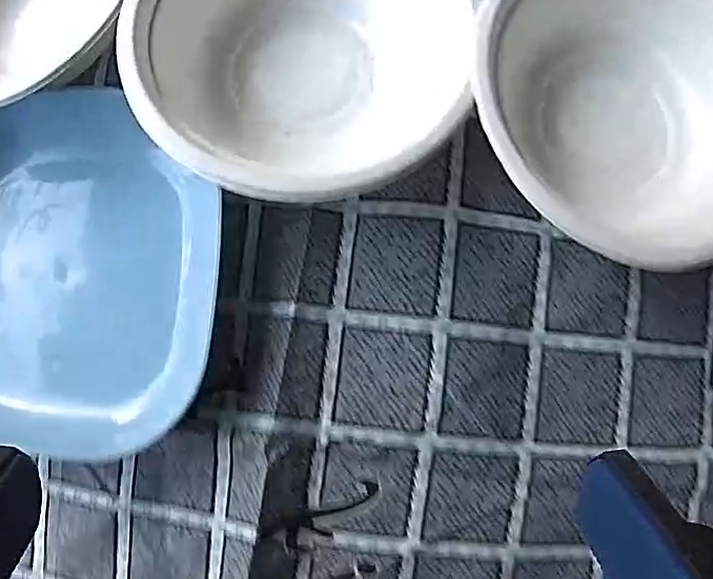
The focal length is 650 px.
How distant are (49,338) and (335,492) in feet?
0.42

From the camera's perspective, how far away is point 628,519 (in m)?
0.09

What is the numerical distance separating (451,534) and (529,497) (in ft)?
0.11

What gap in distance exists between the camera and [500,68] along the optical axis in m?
0.22

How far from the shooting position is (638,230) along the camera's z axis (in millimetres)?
213

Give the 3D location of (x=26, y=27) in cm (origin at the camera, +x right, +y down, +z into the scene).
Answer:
(-15.4, -12.4, 26.0)

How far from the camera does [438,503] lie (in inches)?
9.18

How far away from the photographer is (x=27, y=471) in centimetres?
9.1

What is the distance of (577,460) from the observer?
0.769ft

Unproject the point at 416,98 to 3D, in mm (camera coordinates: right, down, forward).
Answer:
(23, -70, 231)

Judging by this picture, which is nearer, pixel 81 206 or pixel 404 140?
pixel 404 140

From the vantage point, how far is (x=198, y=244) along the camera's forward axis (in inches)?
9.38

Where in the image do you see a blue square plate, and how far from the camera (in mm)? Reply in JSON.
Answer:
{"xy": [59, 274], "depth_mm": 246}

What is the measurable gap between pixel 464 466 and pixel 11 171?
0.737 feet

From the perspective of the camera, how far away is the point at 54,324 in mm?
244

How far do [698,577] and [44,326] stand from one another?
0.25 meters
